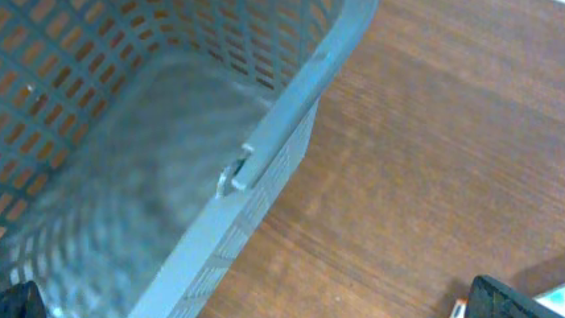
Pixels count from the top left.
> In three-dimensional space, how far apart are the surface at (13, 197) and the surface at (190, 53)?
25.7 cm
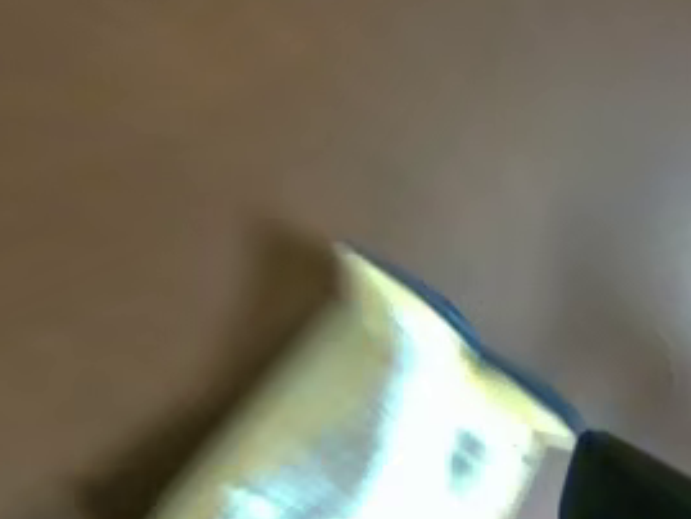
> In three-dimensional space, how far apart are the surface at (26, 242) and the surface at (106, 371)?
6.8 cm
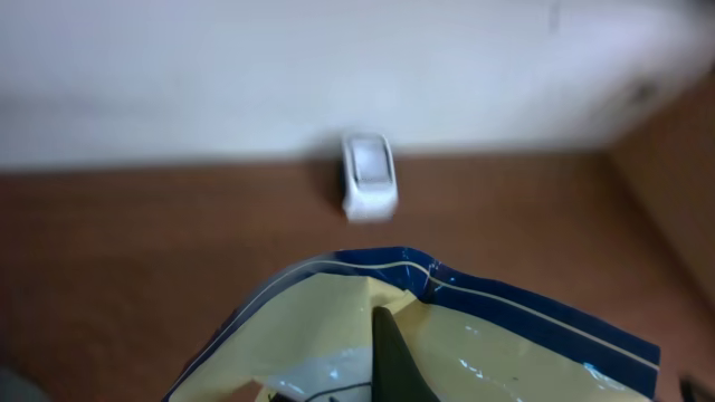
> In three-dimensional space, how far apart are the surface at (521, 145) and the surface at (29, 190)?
96.6 cm
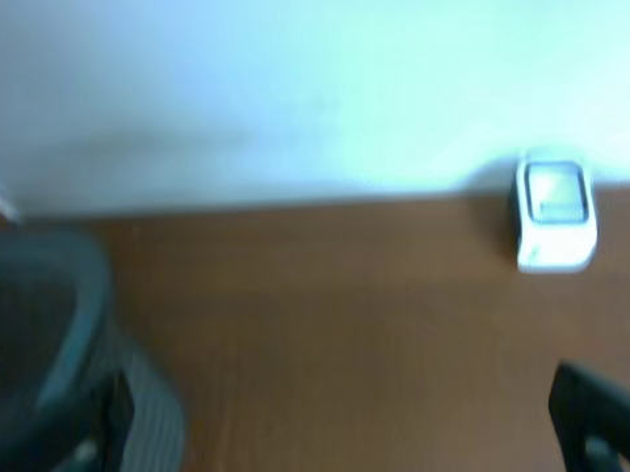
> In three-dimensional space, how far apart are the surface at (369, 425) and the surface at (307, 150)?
35.6 cm
